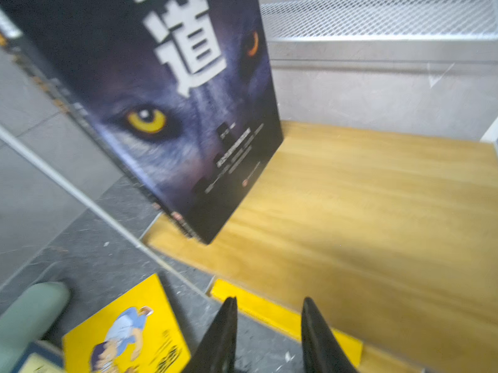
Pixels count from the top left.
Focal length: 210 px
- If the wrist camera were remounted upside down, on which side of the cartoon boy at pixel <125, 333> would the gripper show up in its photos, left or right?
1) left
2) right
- 1)
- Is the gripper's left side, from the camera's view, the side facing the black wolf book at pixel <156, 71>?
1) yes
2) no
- 1)
